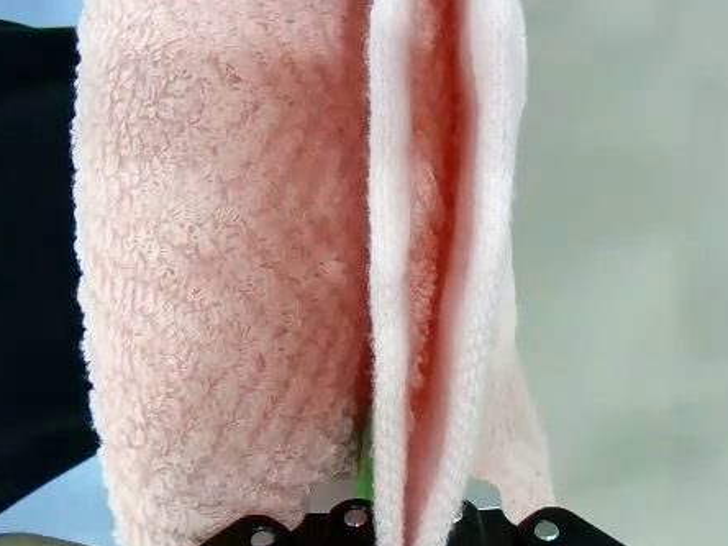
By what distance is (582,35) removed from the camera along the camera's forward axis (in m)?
0.452

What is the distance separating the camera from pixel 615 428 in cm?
48.0

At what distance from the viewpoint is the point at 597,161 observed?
0.462 m

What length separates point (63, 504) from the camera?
2.127 meters

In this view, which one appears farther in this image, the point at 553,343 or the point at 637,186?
the point at 553,343

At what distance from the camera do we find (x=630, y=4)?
433 millimetres

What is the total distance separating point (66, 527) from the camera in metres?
2.145

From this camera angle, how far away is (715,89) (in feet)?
1.365

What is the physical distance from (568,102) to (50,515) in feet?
8.496

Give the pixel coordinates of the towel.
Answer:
(230, 209)

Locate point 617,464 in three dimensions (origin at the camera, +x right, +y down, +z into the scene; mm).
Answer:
(226, 173, 482)

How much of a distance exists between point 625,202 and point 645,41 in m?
0.139

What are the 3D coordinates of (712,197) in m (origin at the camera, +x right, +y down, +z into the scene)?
(0.285, -0.064, 0.429)

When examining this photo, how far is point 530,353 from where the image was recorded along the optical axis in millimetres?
501

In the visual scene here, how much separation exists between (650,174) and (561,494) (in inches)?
11.74

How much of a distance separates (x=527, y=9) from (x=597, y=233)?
20.4 centimetres

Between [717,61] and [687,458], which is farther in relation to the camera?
[687,458]
